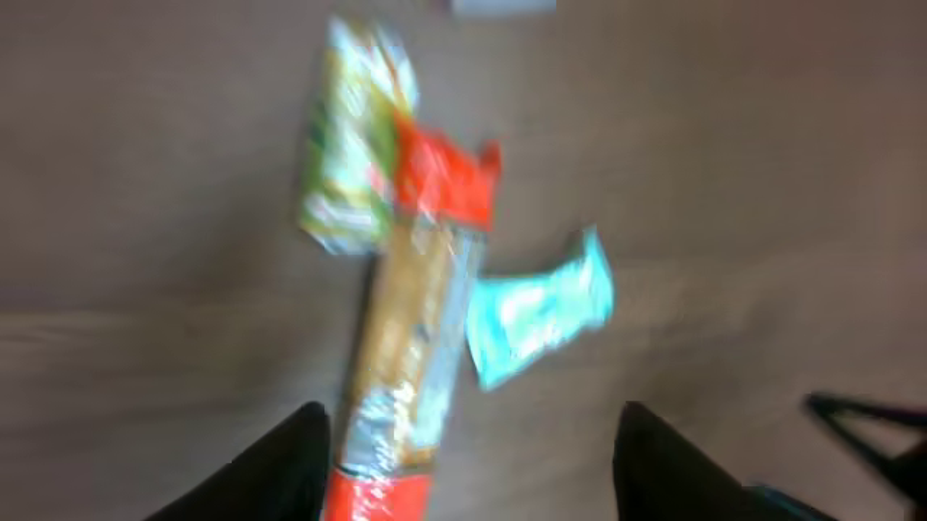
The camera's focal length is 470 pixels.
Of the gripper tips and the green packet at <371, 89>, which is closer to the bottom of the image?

The gripper tips.

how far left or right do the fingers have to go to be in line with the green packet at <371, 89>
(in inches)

Left by 2.3 inches.

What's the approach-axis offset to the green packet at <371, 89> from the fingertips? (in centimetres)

23.4 centimetres.

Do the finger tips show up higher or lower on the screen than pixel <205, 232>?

Lower.

